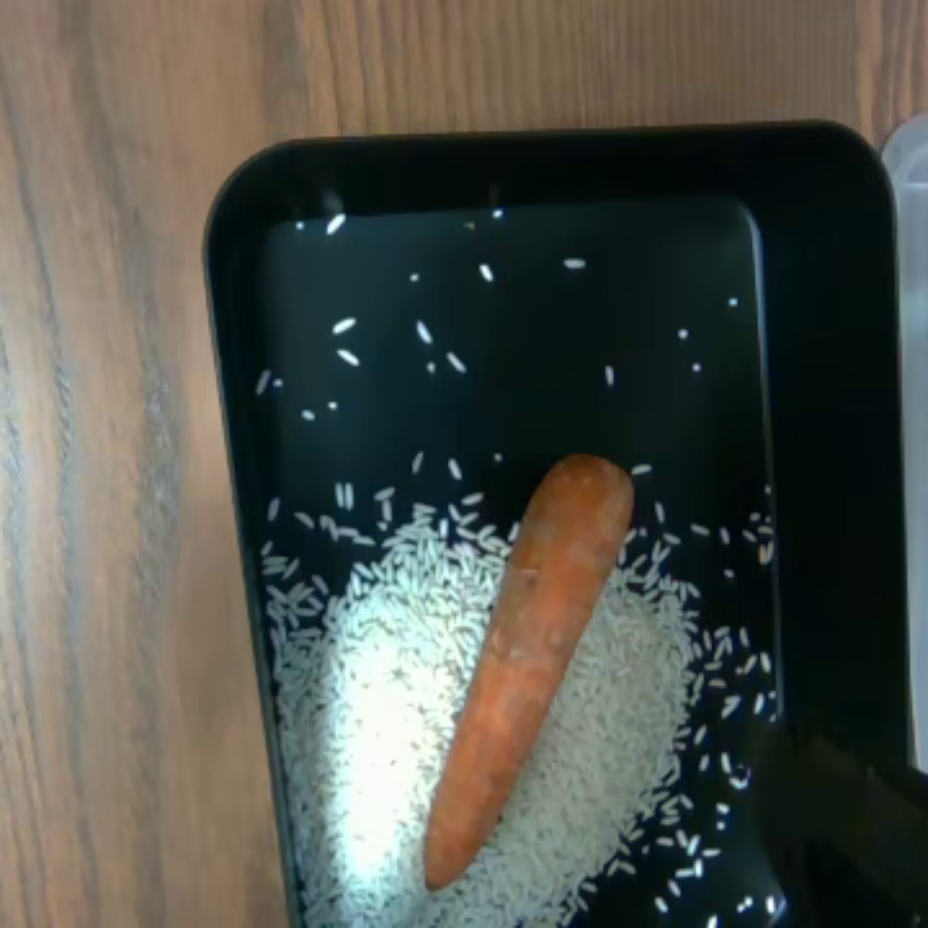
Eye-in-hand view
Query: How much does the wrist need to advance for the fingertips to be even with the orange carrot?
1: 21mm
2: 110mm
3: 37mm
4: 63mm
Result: 2
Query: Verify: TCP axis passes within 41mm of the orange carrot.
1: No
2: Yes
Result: 1
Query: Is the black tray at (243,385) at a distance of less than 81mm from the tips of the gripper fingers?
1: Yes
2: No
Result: 2
